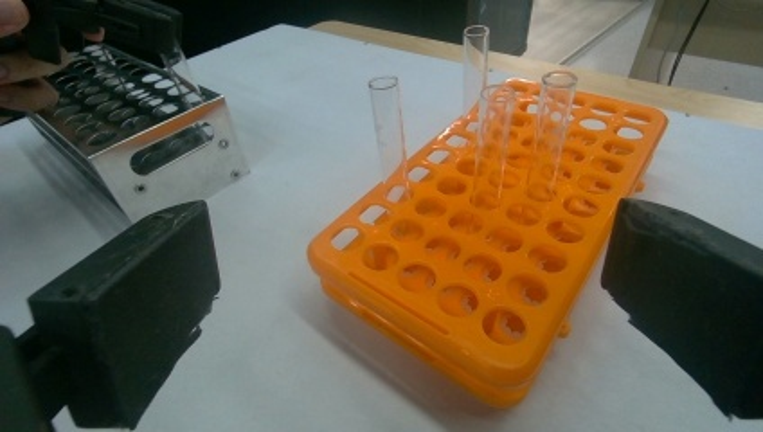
Give the test tube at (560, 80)'s coordinates in the camera frame, in mm, with axes x forward, y left, z up.
(178, -82, 62)
